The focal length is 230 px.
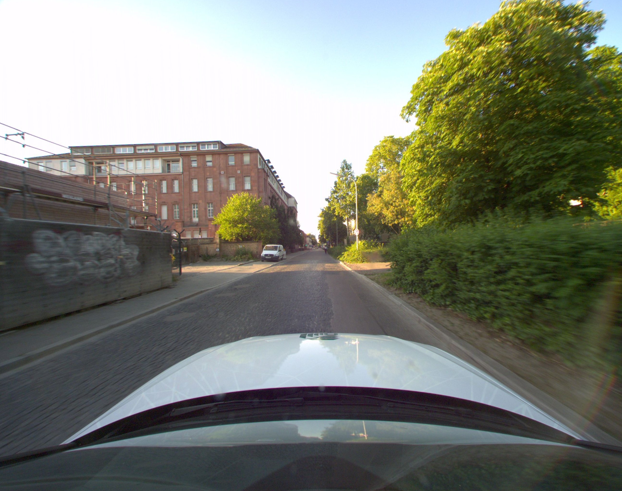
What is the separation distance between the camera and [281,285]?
896 cm

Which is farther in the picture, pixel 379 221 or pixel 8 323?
pixel 379 221

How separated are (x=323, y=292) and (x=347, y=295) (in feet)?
2.67

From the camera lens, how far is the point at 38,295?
498cm

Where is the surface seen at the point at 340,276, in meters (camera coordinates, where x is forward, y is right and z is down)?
(11.05, 1.40, 1.47)

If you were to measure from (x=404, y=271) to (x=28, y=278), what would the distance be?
9208mm

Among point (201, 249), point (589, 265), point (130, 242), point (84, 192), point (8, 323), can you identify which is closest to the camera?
point (589, 265)

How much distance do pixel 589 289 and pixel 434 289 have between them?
3.05 m

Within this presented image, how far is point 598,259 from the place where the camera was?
2.53 metres

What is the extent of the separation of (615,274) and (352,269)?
1209 centimetres

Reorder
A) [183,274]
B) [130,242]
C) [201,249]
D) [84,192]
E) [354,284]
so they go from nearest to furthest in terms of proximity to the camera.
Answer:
1. [130,242]
2. [354,284]
3. [84,192]
4. [183,274]
5. [201,249]

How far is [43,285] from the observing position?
200 inches

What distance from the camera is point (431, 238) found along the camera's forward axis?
634 cm

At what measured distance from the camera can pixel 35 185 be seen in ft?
31.1

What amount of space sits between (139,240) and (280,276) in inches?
239

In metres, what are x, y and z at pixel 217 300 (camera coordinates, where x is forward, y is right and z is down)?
(7.00, -2.77, 1.62)

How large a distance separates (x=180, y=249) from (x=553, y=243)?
48.9ft

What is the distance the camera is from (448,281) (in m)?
5.07

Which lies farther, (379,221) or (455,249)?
(379,221)

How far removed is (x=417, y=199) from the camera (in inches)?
443

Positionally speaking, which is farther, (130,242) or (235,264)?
(235,264)

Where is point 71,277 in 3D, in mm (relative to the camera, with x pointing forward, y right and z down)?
(5627, -5632, 753)

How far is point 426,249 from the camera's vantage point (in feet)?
19.5
